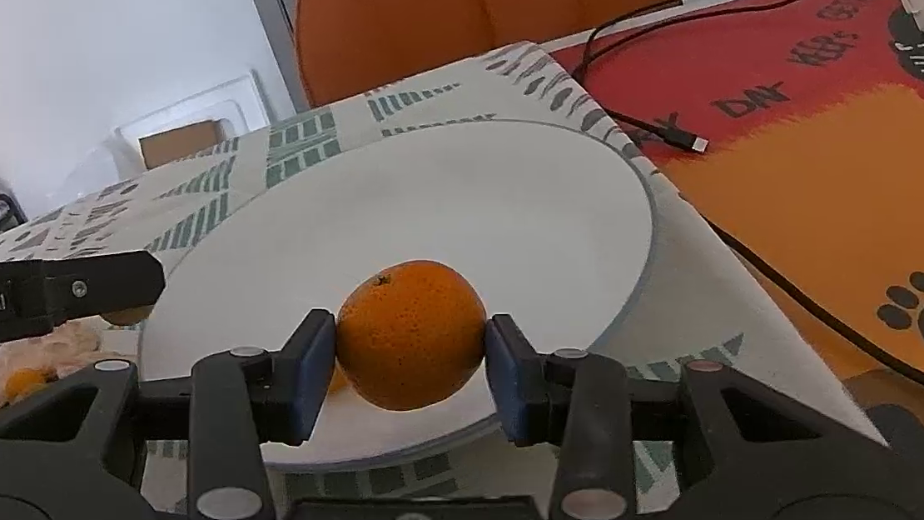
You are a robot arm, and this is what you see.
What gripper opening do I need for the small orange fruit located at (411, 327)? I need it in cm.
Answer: The small orange fruit located at (411, 327) is approximately 3.3 centimetres in width.
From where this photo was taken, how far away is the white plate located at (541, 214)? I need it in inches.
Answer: Seen from the camera, the white plate located at (541, 214) lies at a depth of 10.2 inches.
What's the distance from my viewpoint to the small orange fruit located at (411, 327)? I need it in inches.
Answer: From where the picture was taken, the small orange fruit located at (411, 327) is about 4.9 inches away.
